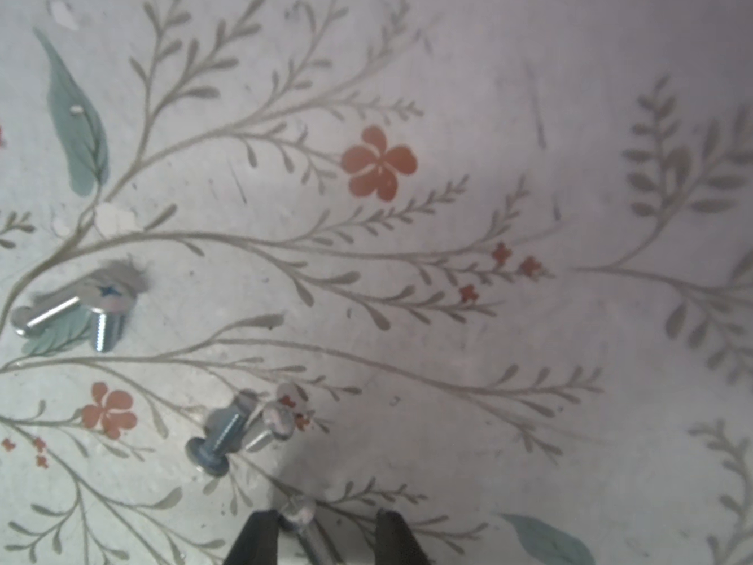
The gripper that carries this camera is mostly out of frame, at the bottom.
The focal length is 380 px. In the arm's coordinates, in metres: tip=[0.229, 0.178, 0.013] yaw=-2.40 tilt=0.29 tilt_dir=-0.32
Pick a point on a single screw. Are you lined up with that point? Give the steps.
Single screw: at (312, 542)
Going straight down, the gripper lands at: (329, 518)
Offset right in the image: about -0.005 m
Offset up in the image: about -0.007 m
Image right, in the arm's axes = (cos(yaw), sin(yaw)) = (cos(-2.40), sin(-2.40)) = (-0.737, -0.675)
Image up, in the arm's axes = (-sin(yaw), cos(yaw)) = (0.675, -0.737)
Move = offset right * image right + offset up * image up = -0.005 * (-0.737, -0.675) + (-0.007) * (0.675, -0.737) = (-0.001, 0.009) m
Goal = tip + move = (0.229, 0.178) + (-0.001, 0.009) = (0.228, 0.187) m
Distance to move = sqrt((-0.001)^2 + 0.009^2) = 0.009 m
Lined up (within 0.02 m)? 0.009 < 0.02, so yes
